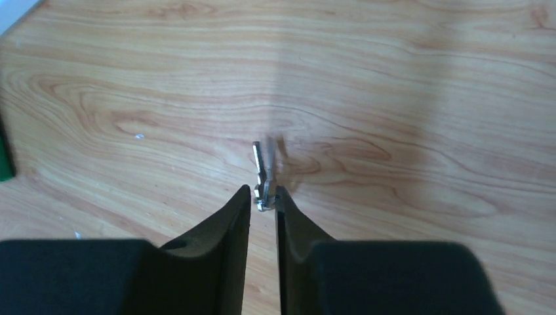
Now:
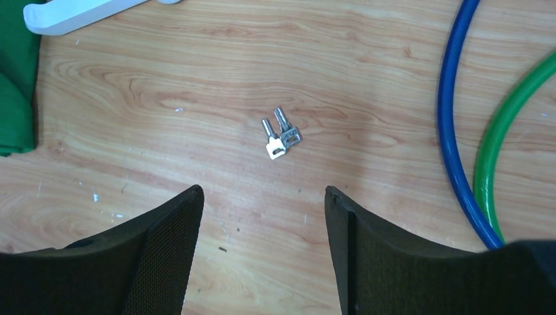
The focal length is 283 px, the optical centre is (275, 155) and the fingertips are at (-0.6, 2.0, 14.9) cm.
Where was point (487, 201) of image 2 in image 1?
out of view
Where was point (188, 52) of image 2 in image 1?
[136, 49]
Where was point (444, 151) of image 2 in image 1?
out of view
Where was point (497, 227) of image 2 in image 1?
out of view
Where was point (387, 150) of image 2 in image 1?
[473, 223]
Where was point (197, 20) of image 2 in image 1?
out of view
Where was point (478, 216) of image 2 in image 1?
out of view
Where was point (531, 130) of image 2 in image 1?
out of view
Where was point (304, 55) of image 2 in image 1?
[307, 42]
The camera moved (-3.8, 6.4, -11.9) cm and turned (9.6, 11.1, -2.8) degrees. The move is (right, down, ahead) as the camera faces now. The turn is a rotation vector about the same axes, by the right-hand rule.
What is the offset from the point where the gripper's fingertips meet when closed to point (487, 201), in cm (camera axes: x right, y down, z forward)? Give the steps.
Same point in image 1: out of view, so can't triangulate
Estimated depth: about 23.3 cm
Right of the camera: about 17.7 cm
Down from the camera: about 3.8 cm
Offset = (right, down, depth) - fingertips = (17.7, 3.8, 23.3) - (-0.6, 2.0, 14.9) = (18.3, 1.8, 8.4) cm
If I closed now, would that point be between the fingertips? no
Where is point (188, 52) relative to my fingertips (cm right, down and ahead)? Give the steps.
Same point in image 1: (136, 49)
Lens distortion: small
Corrected for the turn = (136, 49) rotated by (-9.6, -11.1, 2.8) degrees = (75, 83)
Disparity in x = 75 - 188 = -113 px
Pixels from centre = 75 - 275 = -200 px
Depth = (focal length * move right - pixels from centre * move ahead) / disparity = (283 * (-3.8) - (-200) * (-11.9)) / (-113) = (-1075.4 - 2380) / (-113) = -3455.4 / (-113) = 30.6 cm
Right of the camera: about -9.5 cm
Down from the camera: about -11.3 cm
Offset = (right, down, depth) - fingertips = (-9.5, -11.3, 30.6) - (-0.6, 2.0, 14.9) = (-8.9, -13.3, 15.7) cm
If I closed now, would that point be between the fingertips? no
